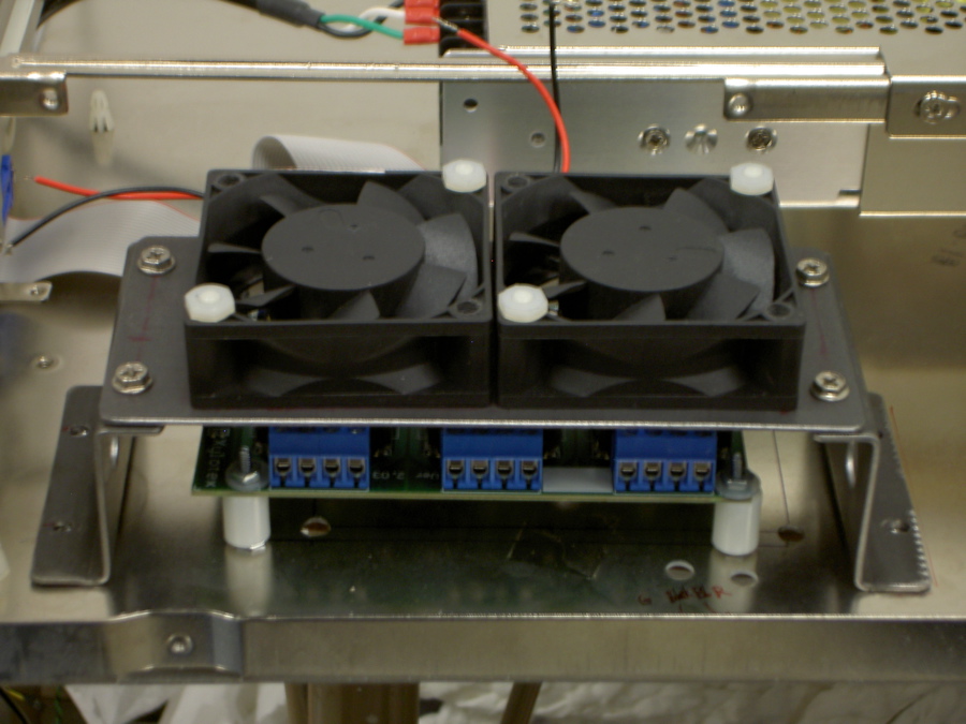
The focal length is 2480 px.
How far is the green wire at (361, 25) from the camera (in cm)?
65.1
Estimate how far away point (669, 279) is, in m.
0.507
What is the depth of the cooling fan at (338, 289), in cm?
51.7
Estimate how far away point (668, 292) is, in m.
0.507
